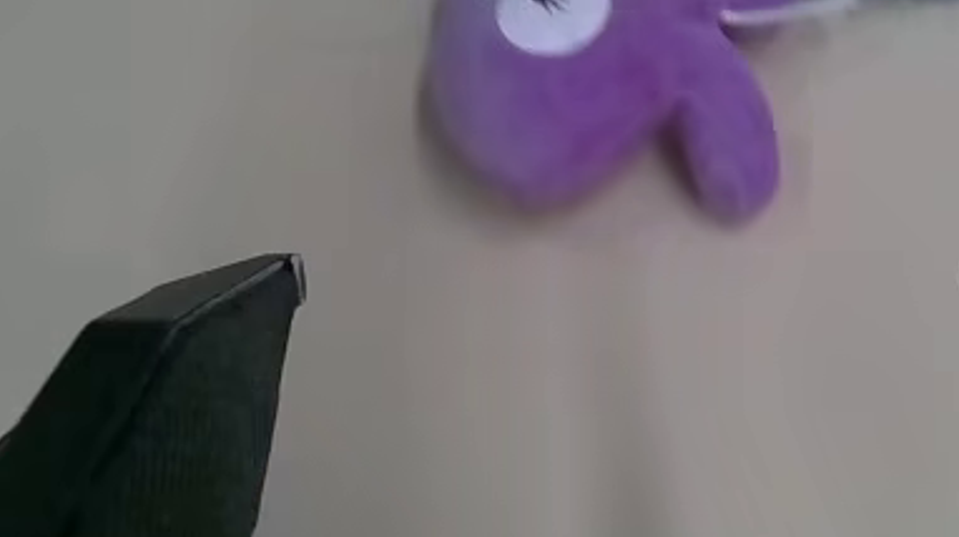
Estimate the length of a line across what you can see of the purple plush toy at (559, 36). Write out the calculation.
True size ≈ 6.9 cm
Opposite edges: (439, 24), (741, 56)
Size in pixels = √((741 - 439)² + (56 - 24)²) = 304 px
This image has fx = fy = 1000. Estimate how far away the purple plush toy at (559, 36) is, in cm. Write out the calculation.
Depth = focal length × true size / size in pixels = 1000 × 6.9 / 304 = 22.7 cm
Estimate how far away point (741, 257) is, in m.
0.235
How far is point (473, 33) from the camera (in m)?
0.214
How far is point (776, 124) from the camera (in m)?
0.259
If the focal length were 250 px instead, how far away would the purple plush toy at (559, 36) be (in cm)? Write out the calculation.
Depth = focal length × true size / size in pixels = 250 × 6.9 / 304 = 5.7 cm
